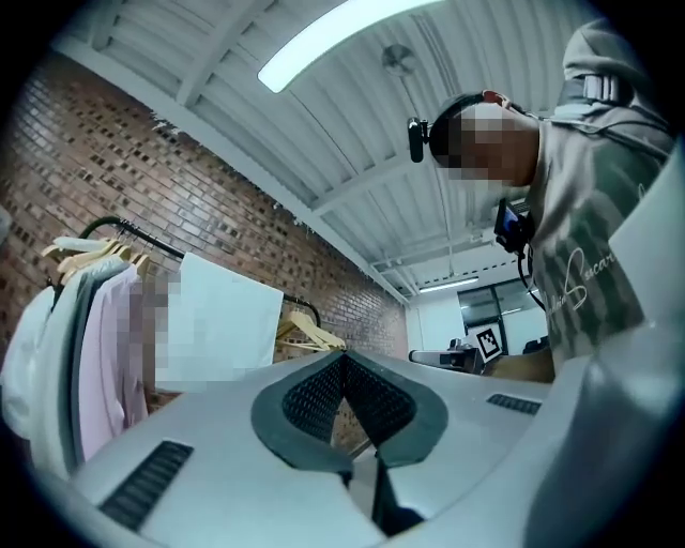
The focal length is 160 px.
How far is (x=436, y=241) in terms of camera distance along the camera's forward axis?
2308mm

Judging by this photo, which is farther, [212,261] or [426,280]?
[426,280]

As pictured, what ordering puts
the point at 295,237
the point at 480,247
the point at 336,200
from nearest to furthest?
the point at 295,237
the point at 336,200
the point at 480,247

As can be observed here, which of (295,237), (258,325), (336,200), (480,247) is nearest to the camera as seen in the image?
(258,325)

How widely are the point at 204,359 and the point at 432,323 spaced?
4.16 metres

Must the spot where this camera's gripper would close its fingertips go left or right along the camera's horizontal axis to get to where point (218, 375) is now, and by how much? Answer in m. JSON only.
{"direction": "left", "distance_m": 0.393}

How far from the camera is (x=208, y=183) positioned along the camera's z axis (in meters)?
0.82

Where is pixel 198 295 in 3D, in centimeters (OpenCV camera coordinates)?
(-44.2, 7.1, 40.5)

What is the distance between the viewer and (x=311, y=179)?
1.59 metres

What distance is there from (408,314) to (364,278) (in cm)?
223.8

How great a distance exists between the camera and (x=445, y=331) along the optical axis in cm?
323.9

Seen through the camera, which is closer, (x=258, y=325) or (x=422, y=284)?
(x=258, y=325)

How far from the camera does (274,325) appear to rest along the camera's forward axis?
61.4 centimetres

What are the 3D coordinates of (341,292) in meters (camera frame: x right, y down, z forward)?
(0.014, 0.224, 1.830)

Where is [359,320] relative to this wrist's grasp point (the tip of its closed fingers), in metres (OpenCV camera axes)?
(0.226, 0.552, 1.891)

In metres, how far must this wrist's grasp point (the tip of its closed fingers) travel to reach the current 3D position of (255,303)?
0.57

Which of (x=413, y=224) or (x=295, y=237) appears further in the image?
(x=413, y=224)

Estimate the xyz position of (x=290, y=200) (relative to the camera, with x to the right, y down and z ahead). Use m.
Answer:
(-0.489, -0.710, 1.465)

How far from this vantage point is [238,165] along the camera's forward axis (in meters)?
1.02

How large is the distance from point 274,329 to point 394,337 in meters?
2.88

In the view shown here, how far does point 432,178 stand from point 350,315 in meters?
1.81

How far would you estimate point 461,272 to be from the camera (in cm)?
327.1

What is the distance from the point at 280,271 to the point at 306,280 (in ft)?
0.90

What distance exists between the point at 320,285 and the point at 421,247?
182.3cm

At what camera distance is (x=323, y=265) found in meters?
1.67

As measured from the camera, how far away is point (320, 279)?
5.178 ft

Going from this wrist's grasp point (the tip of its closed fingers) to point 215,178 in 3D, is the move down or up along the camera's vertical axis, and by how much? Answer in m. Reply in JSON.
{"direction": "up", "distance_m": 0.717}
